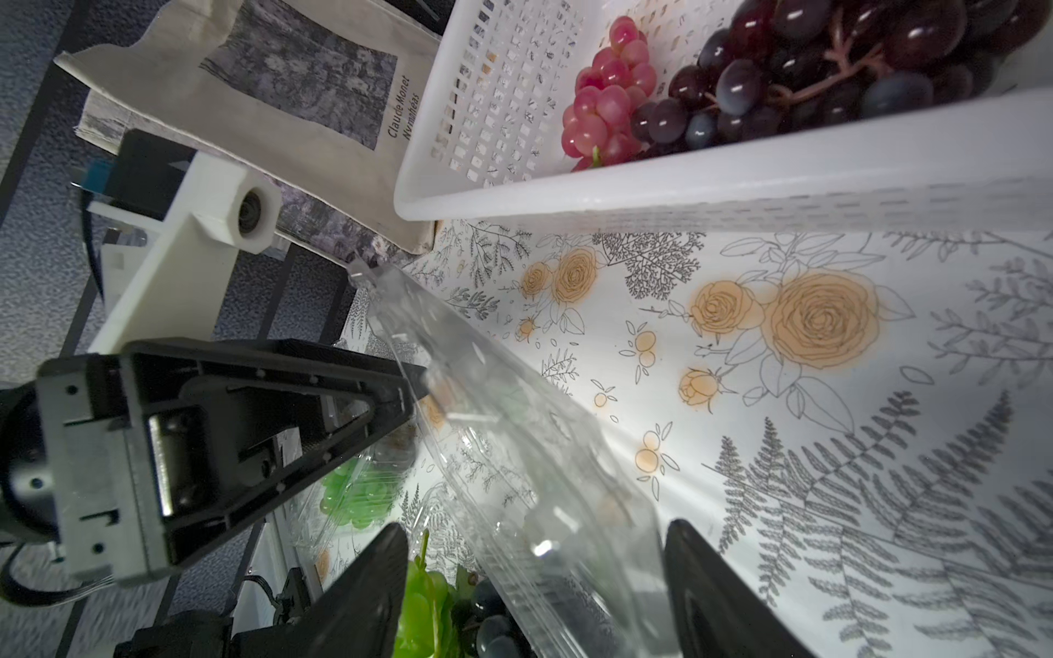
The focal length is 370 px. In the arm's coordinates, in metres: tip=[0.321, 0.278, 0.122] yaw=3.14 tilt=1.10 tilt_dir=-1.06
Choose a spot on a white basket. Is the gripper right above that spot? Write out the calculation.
White basket: pixel (956, 165)
Spot straight below the gripper: (701, 531)
Error right in the image: about 0.095 m
Error up in the image: about 0.058 m
Image right, in the arm's axes = (cos(yaw), sin(yaw)) = (cos(3.14), sin(3.14)) = (-1.000, 0.002)
Image up, in the arm's axes = (-sin(yaw), cos(yaw)) = (-0.002, -1.000)
Move = error right * image right + error up * image up = 0.095 * (-1.000, 0.002) + 0.058 * (-0.002, -1.000) = (-0.095, -0.058) m
New position = tip + move = (0.321, 0.278) + (-0.095, -0.058) = (0.226, 0.220) m
Distance to move = sqrt((-0.095)^2 + (-0.058)^2) = 0.111 m
Lined up (within 0.02 m)? 0.111 >= 0.02, so no
